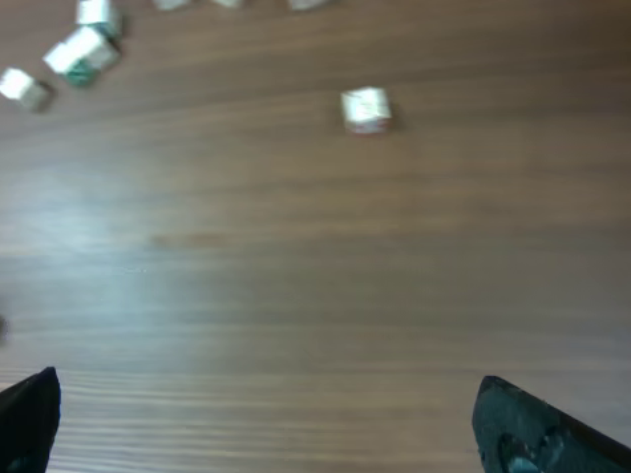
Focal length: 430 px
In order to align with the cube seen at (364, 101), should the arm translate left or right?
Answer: Right
